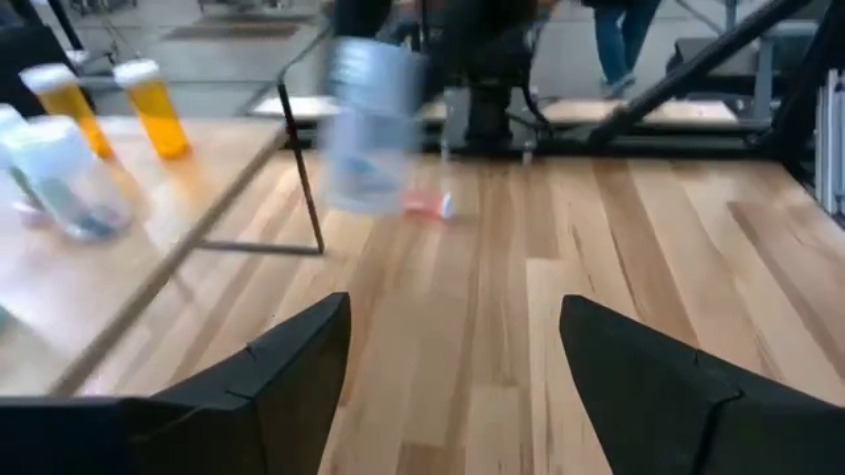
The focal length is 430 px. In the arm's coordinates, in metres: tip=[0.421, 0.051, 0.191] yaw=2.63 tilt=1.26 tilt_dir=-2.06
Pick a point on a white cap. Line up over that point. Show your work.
White cap: at (136, 71)
Spot straight below the gripper: below the picture
Offset right in the picture ≈ -0.203 m
Offset up in the picture ≈ 0.217 m
Picture right, in the arm's axes = (cos(yaw), sin(yaw)) = (cos(2.63), sin(2.63)) = (-0.872, 0.490)
Picture up, in the arm's axes = (-sin(yaw), cos(yaw)) = (-0.490, -0.872)
Move = offset right * picture right + offset up * picture up = -0.203 * (-0.872, 0.490) + 0.217 * (-0.490, -0.872) = (0.071, -0.289) m
Target = tip + move = (0.421, 0.051) + (0.071, -0.289) = (0.492, -0.238) m
Length of the move = sqrt(0.071^2 + (-0.289)^2) = 0.298 m
Already lined up (within 0.02 m)? 0.298 >= 0.02, so no
